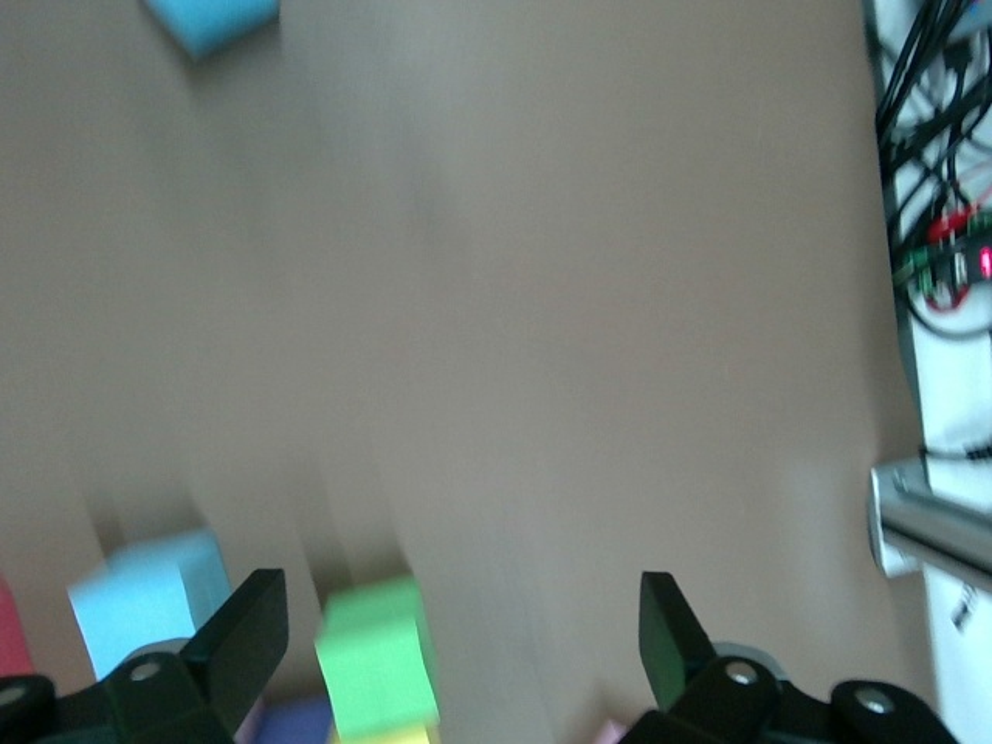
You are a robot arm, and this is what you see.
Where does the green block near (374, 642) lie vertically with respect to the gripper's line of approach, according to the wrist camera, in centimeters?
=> down by 10.3 cm
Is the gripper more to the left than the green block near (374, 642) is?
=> no
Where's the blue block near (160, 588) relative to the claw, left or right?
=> left
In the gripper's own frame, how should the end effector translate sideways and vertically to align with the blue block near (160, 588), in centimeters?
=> left by 17.8 cm, down by 6.8 cm
